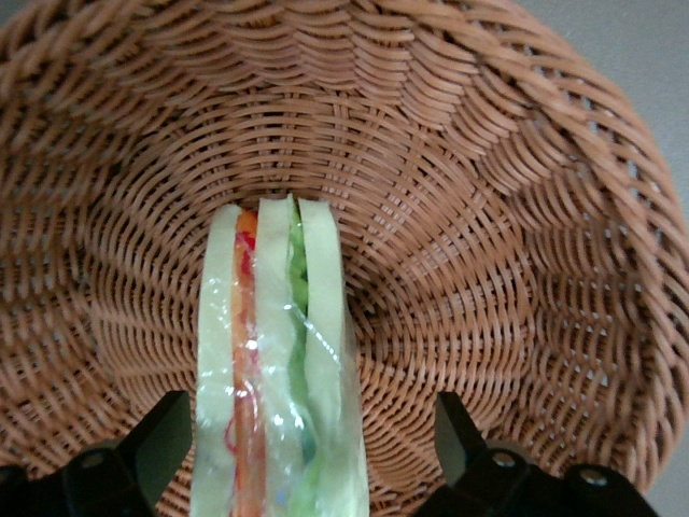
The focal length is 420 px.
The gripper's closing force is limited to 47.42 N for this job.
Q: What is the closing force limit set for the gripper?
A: 47.42 N
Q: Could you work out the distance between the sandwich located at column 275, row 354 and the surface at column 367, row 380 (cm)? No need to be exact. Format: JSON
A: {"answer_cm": 8}
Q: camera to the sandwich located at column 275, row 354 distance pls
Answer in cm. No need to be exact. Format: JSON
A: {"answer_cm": 13}
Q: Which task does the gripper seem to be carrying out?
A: It seems to be picking up a packaged sandwich from a basket or placing it in one.
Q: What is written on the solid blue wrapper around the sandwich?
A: The wrapper is clear plastic, not solid blue.
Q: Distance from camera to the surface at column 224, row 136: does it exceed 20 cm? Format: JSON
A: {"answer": false}
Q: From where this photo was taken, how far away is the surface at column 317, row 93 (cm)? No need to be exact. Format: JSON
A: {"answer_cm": 16}
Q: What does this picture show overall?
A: A wrapped sandwich with layered fillings sits between two dark gripper fingers, with a round brown woven basket behind it.
